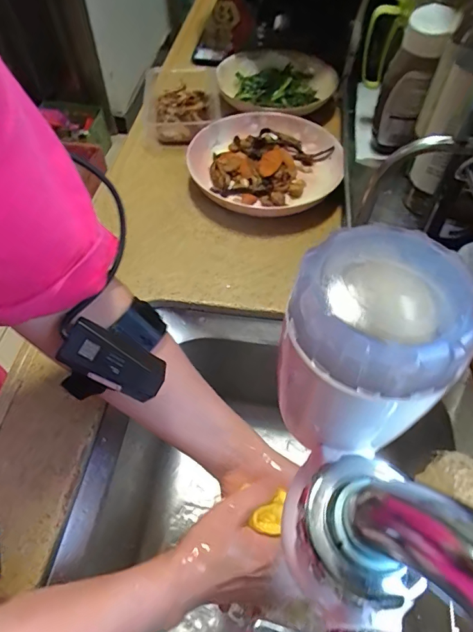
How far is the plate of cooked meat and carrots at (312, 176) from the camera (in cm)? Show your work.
Endpoints: (186, 163), (344, 163)
Real size: about 21.9 cm
Apparent size = 344 - 186 = 158 px
Focal length: about 430 px
Depth = focal length * real size / apparent size = 430 * 21.9 / 158 = 59.6 cm
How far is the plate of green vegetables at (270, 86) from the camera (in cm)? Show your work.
Endpoints: (215, 76), (338, 86)
Real size: about 20.3 cm
Apparent size = sqrt((338 - 215)^2 + (86 - 76)^2) = 123 px
Depth = focal length * real size / apparent size = 430 * 20.3 / 123 = 71.0 cm
